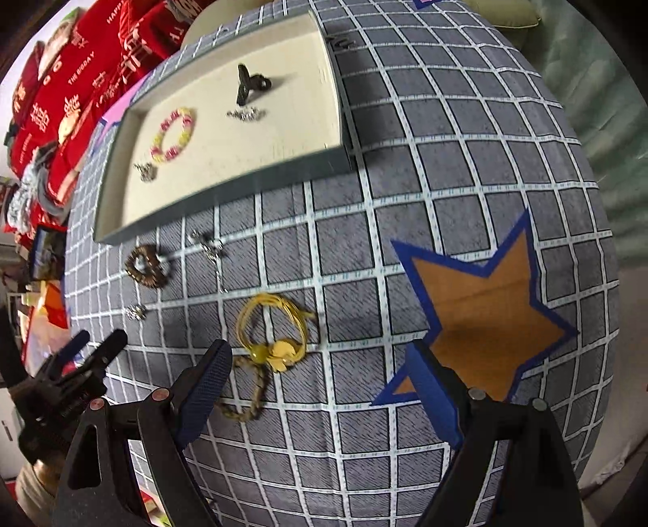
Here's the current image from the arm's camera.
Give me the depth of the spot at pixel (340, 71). 6.5 inches.
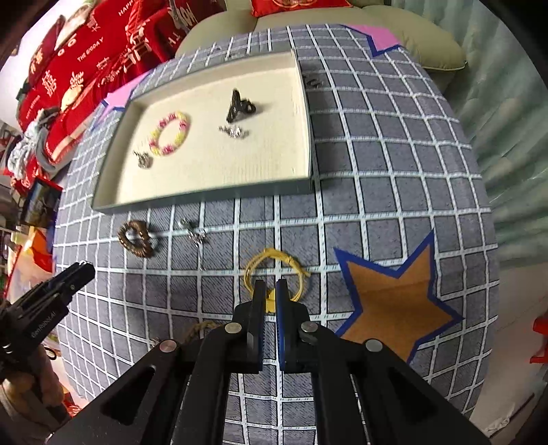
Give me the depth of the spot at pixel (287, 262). 6.6 inches.
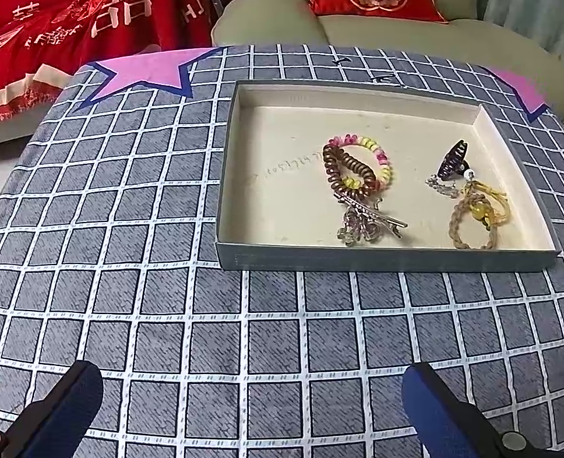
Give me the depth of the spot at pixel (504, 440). 2.5 inches.
